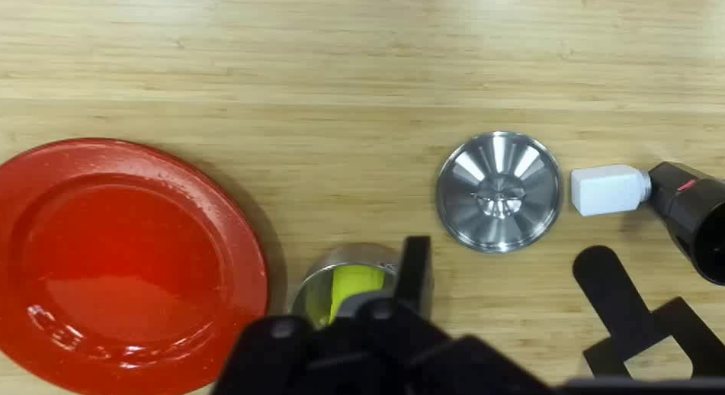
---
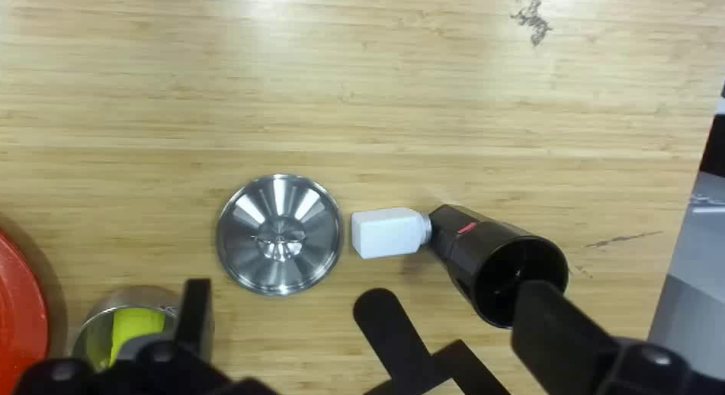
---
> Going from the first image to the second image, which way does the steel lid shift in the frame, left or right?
left
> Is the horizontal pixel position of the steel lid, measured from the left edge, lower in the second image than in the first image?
yes
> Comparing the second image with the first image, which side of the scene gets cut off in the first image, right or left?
right
